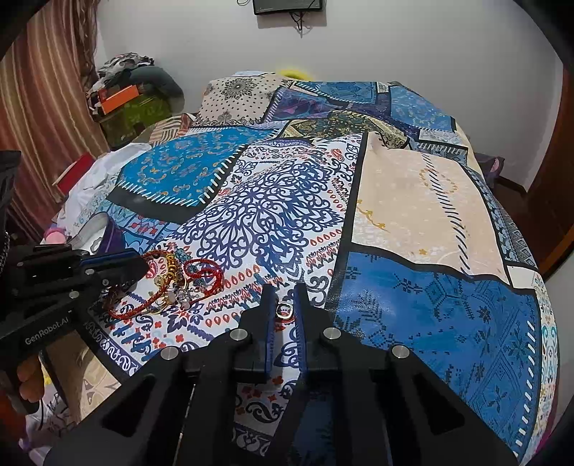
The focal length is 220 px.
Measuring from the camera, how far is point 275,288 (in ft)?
0.381

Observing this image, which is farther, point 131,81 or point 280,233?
point 131,81

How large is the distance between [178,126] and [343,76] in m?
0.998

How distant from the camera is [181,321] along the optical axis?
11.0 cm

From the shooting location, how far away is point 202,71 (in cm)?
118.4

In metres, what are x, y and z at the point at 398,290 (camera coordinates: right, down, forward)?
(0.069, 0.031, 0.113)

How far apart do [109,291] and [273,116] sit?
54.8cm

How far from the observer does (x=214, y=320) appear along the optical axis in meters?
0.111

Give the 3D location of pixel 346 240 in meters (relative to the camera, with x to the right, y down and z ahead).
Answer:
(0.044, 0.002, 0.140)

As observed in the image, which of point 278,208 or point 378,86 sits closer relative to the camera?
point 278,208

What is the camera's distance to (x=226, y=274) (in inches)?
5.15

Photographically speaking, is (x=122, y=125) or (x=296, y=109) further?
(x=122, y=125)

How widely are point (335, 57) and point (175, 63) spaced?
1.140 meters

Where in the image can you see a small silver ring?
[284,310]

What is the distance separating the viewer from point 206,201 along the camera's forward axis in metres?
0.244

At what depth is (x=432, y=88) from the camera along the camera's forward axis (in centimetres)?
88.4

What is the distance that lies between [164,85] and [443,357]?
6.000 feet

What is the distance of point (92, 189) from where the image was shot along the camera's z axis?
0.561m
